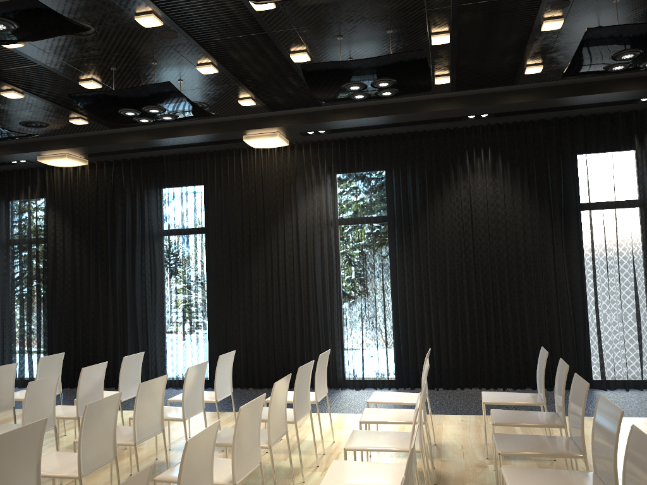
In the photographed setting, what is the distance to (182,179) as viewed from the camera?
27.3 ft

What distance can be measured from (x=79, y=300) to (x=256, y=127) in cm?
388

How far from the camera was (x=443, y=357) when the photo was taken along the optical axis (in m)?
7.29

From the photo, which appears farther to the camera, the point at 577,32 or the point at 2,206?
the point at 2,206

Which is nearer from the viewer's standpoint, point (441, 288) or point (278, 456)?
point (278, 456)

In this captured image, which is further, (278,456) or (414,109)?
(414,109)

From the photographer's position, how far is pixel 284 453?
5.02 m

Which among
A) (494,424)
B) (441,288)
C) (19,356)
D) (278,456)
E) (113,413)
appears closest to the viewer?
(113,413)

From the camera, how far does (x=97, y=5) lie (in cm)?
422

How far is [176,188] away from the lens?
8.33 metres

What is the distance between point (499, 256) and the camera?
7.34m

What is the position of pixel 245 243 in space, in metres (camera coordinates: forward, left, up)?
(8.01, 1.12, -0.01)

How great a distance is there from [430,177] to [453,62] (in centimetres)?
213

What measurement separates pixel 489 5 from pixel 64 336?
7465 mm

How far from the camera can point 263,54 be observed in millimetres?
5321

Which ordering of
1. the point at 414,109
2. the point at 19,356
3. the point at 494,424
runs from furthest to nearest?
the point at 19,356, the point at 414,109, the point at 494,424

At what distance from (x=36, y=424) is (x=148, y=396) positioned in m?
1.16

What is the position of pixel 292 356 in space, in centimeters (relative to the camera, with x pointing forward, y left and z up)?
(780, 43, -159)

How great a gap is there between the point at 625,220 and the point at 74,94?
6.38m

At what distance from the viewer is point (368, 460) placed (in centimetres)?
457

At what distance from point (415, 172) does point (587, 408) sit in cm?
354

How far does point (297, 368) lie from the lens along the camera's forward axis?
7743 mm

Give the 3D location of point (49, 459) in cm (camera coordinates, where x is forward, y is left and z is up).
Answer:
(356, 174, -138)
